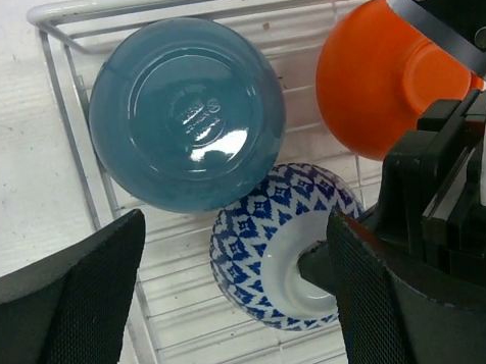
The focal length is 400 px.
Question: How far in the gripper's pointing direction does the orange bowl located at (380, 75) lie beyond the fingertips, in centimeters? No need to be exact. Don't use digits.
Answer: Eleven centimetres

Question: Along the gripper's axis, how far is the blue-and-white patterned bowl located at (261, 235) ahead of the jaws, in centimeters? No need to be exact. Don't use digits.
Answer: Four centimetres

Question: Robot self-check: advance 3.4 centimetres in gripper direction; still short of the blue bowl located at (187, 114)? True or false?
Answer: True

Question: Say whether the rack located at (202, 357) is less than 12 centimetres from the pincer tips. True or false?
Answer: False

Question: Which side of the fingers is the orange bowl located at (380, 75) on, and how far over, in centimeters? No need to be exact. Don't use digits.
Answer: Right: eight centimetres

